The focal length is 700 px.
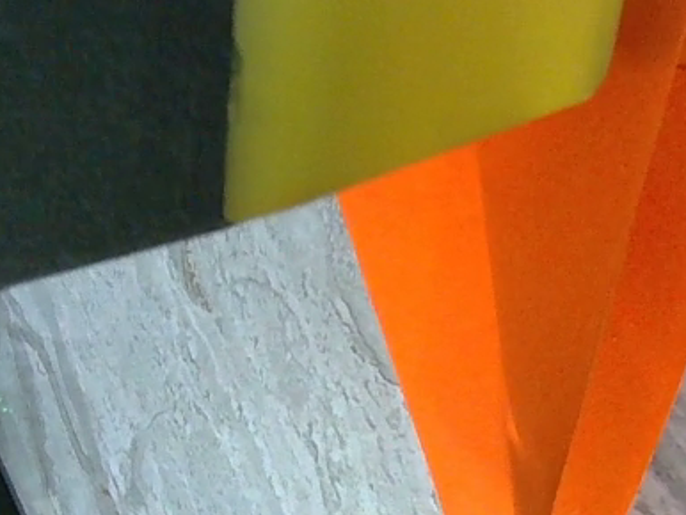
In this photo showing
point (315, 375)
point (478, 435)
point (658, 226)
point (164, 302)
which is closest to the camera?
point (658, 226)

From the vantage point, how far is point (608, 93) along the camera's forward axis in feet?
0.247

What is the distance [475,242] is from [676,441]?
0.037m

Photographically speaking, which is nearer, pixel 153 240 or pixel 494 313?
pixel 153 240

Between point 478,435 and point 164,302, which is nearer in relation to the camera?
point 478,435

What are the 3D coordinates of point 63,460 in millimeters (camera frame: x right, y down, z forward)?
(-101, 74, 252)

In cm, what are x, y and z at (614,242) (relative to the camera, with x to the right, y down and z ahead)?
(3.1, -0.2, 7.8)

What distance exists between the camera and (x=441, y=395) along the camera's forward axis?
10.5 centimetres

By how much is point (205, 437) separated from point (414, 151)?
0.463ft

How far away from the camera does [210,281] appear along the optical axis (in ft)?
0.549

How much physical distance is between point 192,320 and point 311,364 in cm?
4.7

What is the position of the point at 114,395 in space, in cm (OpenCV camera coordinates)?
(-7.0, 4.2, 21.4)

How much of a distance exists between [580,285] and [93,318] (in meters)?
0.176

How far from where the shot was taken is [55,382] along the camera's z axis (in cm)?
25.2

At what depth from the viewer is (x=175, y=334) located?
0.182 m

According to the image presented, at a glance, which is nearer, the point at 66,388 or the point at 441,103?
the point at 441,103

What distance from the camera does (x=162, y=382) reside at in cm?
18.9

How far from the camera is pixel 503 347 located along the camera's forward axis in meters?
0.092

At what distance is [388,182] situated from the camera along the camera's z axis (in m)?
0.111

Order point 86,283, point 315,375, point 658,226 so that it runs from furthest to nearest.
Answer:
point 86,283 → point 315,375 → point 658,226

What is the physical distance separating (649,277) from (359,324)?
61 millimetres

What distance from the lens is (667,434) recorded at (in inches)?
3.36
